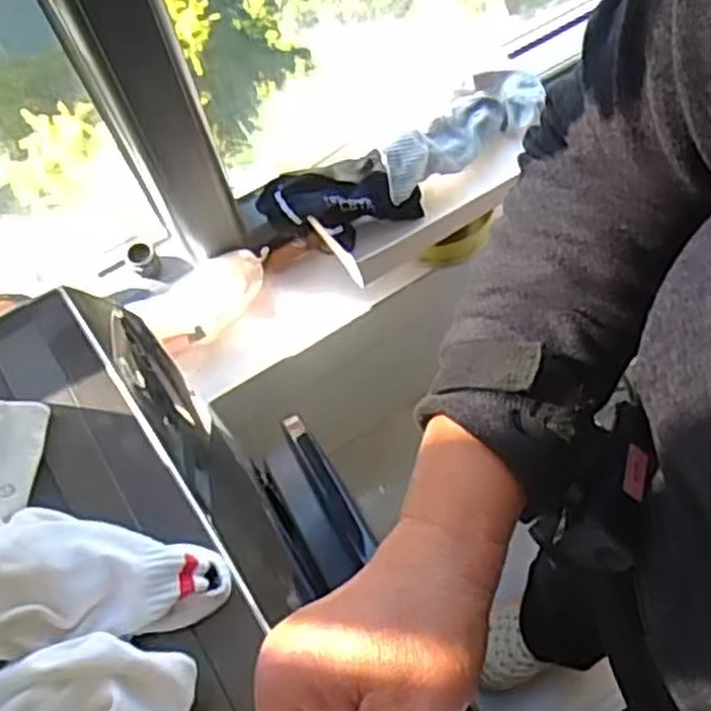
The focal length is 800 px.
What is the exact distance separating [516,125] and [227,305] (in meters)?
0.372

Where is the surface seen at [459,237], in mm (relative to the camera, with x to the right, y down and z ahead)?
(115, -129, 856)

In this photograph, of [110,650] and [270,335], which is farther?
[270,335]

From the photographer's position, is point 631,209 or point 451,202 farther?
point 451,202

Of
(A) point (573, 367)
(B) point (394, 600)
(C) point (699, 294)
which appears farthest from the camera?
(A) point (573, 367)

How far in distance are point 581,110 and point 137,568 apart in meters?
0.300

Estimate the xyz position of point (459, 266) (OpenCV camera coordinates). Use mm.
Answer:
(125, -106, 932)

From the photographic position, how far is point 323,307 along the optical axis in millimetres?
902

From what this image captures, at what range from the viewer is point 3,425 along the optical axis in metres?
0.462

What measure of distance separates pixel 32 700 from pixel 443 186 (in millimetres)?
640

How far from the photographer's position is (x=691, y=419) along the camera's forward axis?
244 mm

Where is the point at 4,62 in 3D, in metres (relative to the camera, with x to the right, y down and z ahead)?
(-0.283, -0.239, 0.660)

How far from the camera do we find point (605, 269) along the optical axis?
0.325 metres

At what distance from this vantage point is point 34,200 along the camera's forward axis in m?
0.805

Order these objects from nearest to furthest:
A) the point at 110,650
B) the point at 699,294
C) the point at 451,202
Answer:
1. the point at 699,294
2. the point at 110,650
3. the point at 451,202

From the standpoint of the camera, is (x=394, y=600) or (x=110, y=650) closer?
(x=394, y=600)

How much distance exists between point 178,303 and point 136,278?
6.3 centimetres

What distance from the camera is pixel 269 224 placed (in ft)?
2.899

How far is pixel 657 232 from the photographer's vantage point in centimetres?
33.1

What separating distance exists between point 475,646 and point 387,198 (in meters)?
0.588

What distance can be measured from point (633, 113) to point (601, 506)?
0.158m

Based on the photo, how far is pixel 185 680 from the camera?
0.391m

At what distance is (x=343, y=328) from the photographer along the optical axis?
0.906 metres
